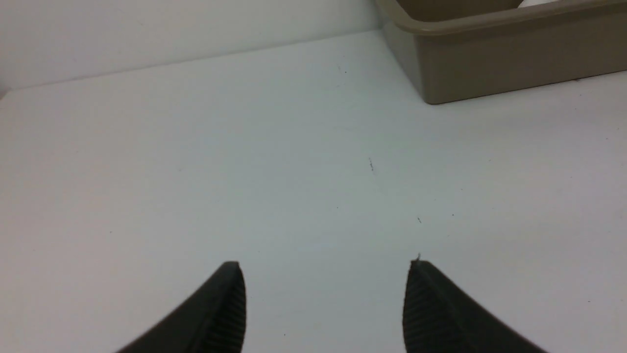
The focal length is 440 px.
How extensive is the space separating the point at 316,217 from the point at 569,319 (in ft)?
0.57

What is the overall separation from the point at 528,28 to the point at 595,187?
139mm

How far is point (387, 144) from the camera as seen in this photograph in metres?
0.39

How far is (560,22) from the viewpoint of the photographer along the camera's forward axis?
0.36m

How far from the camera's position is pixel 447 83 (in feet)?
1.33

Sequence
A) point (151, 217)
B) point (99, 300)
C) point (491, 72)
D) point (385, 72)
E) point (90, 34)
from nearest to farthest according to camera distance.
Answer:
point (99, 300) → point (151, 217) → point (491, 72) → point (385, 72) → point (90, 34)

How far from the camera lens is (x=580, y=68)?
1.387 ft

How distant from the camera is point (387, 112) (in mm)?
431

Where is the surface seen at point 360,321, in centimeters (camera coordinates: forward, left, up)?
(26.6, -2.7, -8.4)

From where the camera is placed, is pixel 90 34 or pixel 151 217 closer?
pixel 151 217

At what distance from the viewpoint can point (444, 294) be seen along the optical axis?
95 mm

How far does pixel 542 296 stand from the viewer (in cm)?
26.8

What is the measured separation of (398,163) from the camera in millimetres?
372

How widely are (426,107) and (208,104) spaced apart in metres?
0.23

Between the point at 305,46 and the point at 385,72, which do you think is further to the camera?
the point at 305,46

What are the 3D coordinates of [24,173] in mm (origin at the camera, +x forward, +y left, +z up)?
(414, 271, 8)

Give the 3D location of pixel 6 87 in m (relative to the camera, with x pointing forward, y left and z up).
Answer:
(0.555, 0.388, 0.119)

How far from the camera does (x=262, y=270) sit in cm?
30.1

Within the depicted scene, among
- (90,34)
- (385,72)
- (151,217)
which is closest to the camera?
(151,217)

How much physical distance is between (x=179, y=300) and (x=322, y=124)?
0.21m

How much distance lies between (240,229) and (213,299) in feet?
0.80

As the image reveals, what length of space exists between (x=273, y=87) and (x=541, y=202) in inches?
11.56
